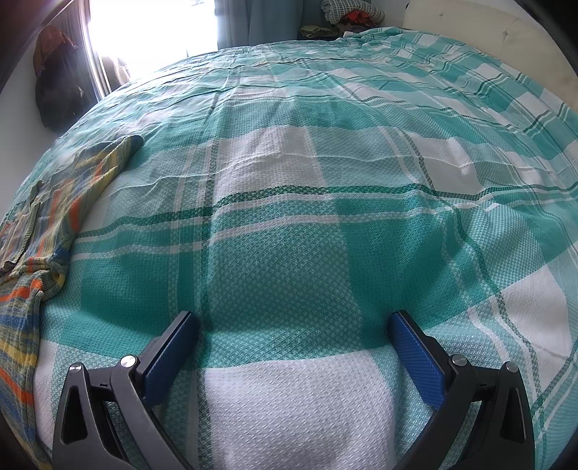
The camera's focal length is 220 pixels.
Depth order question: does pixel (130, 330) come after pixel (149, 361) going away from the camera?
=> Yes
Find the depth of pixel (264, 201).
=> 0.116 m
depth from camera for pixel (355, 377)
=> 0.075 m
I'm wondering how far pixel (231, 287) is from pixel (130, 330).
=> 0.066 m
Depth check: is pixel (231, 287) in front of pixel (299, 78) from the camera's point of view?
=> Yes
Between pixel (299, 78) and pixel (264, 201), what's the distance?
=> 0.321 m
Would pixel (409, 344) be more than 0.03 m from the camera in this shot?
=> Yes
